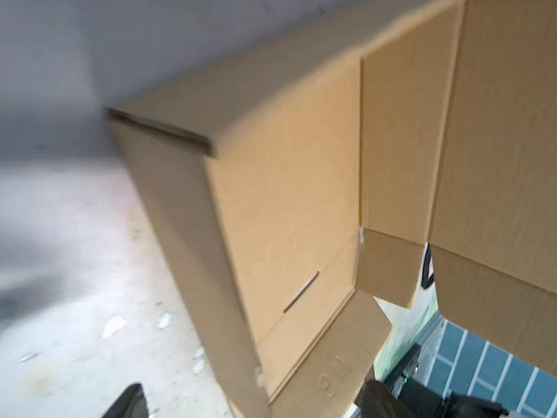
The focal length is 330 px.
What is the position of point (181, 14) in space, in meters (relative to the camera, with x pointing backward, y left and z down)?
(-0.107, 0.033, -0.060)

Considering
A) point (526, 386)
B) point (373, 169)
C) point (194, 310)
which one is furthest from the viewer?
point (526, 386)

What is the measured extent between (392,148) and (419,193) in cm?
2.9

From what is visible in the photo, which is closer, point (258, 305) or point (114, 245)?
point (114, 245)

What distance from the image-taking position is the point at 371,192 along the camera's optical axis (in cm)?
21.5

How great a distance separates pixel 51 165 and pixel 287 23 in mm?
108

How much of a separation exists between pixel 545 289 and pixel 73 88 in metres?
0.223

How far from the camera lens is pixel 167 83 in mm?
108

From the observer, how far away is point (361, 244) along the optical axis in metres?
0.244

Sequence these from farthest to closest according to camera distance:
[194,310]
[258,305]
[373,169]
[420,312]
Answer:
[420,312] > [373,169] > [258,305] > [194,310]

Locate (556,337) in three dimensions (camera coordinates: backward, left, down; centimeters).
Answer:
(-18.5, -14.4, 6.2)

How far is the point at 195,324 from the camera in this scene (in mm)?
149

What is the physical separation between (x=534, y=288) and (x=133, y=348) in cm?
19.7

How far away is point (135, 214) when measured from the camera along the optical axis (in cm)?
11.4

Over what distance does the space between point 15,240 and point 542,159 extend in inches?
7.94

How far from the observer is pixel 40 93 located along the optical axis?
0.083 meters

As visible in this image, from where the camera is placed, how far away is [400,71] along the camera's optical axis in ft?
0.559

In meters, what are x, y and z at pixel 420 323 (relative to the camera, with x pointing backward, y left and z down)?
(-0.584, -0.238, 0.182)

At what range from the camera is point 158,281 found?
0.428 feet

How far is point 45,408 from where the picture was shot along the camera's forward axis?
4.26 inches

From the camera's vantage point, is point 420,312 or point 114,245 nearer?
point 114,245

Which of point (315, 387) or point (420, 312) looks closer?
point (315, 387)

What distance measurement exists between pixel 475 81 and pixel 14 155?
178 millimetres
